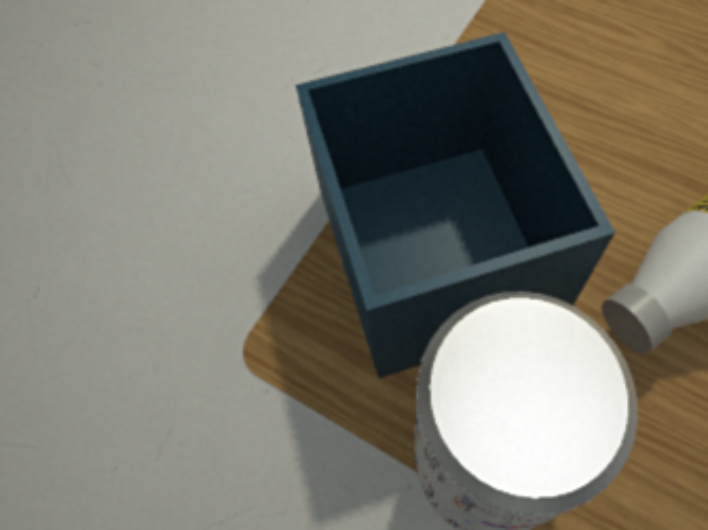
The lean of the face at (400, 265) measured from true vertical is 90°.
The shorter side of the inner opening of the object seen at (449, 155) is 91 mm.
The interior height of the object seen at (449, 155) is 88 mm.
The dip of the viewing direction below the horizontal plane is 65°.
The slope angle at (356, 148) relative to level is 90°.
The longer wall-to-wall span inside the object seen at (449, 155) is 102 mm.
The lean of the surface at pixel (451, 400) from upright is 90°.
